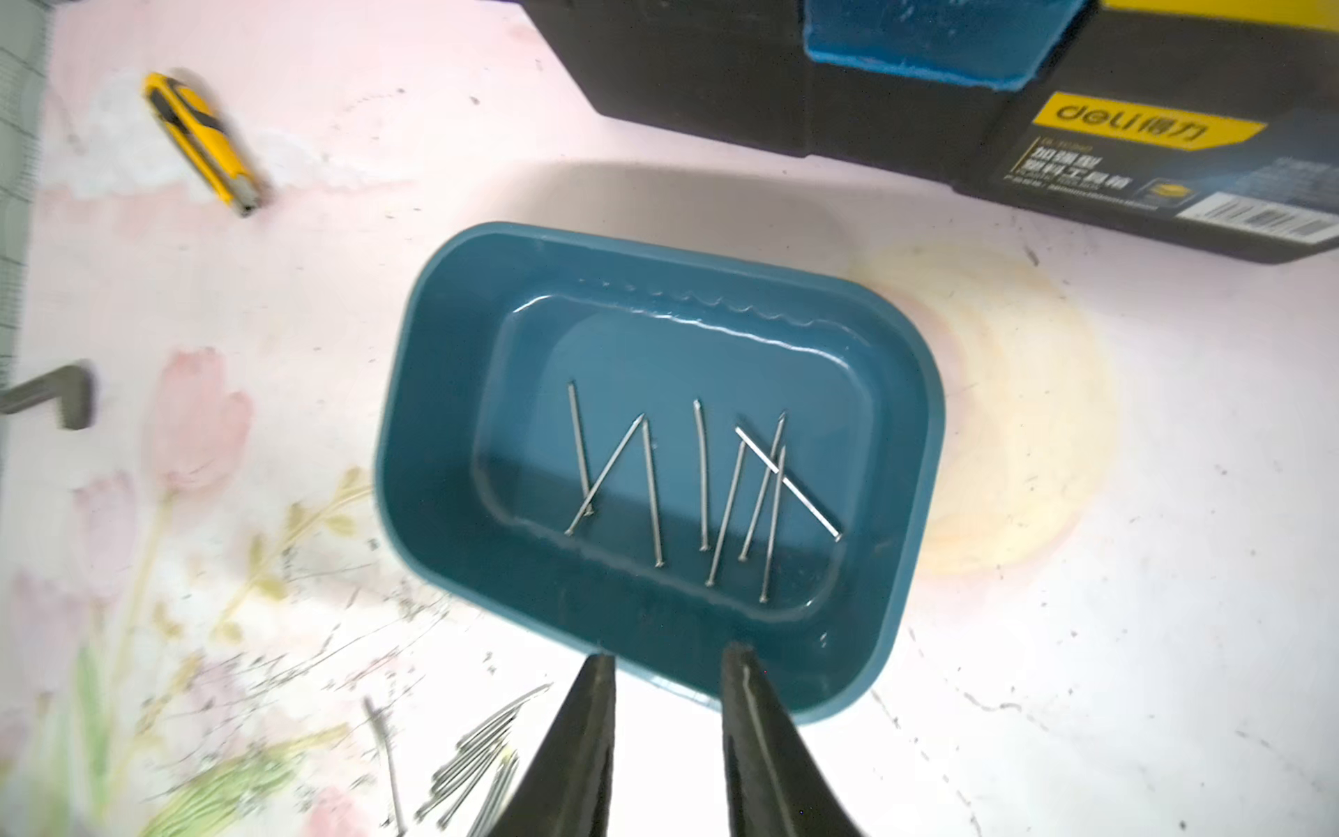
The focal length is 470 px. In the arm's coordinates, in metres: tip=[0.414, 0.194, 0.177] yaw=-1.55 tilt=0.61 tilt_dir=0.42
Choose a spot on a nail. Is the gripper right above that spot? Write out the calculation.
Nail: pixel (741, 443)
Where the gripper would land: (742, 541)
Error right in the picture ≈ 0.000 m
Error up in the picture ≈ 0.048 m
Picture right, in the arm's axes = (cos(yaw), sin(yaw)) = (cos(-1.55), sin(-1.55)) = (0.021, -1.000)
Picture up, in the arm's axes = (-sin(yaw), cos(yaw)) = (1.000, 0.021)
Move = error right · picture right + error up · picture up = 0.000 · (0.021, -1.000) + 0.048 · (1.000, 0.021) = (0.048, 0.001) m
Target = tip + move = (0.414, 0.194) + (0.048, 0.001) = (0.462, 0.195) m
Distance to move = √(0.048² + 0.001²) = 0.048 m
Lined up (within 0.02 m)? 0.048 ≥ 0.02, so no
